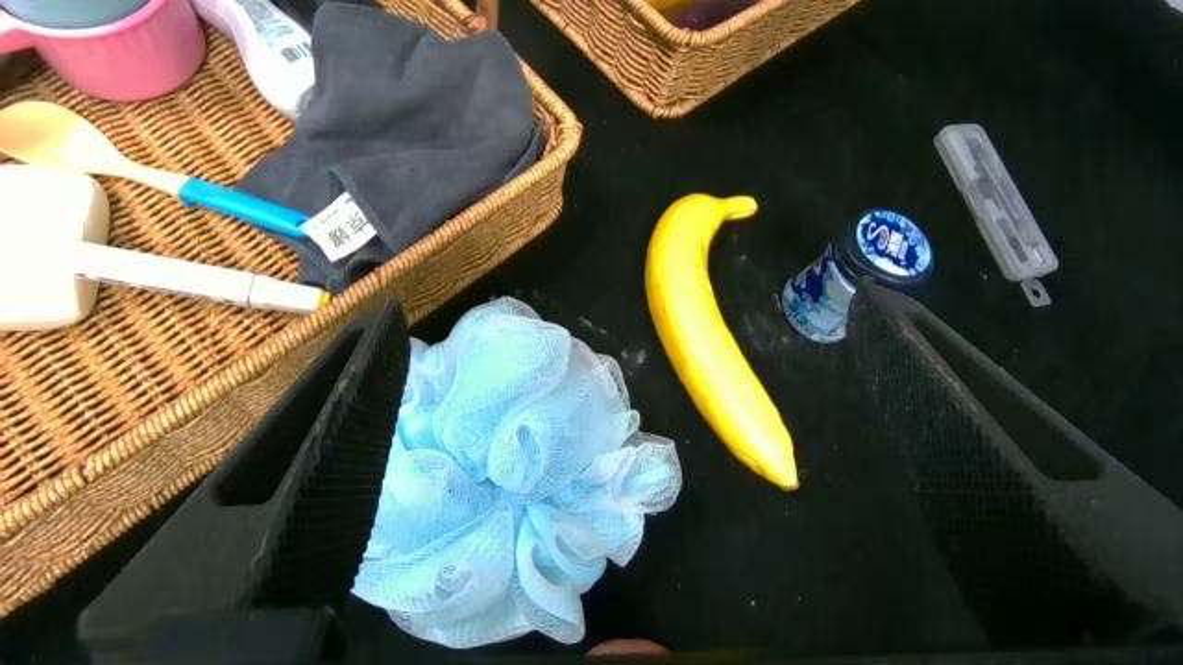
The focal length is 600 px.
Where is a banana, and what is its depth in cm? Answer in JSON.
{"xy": [729, 396], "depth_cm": 31.8}
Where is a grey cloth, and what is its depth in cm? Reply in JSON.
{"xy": [416, 132], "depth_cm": 32.2}
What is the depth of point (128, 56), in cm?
32.0
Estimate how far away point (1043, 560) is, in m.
0.071
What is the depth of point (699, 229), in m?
0.357
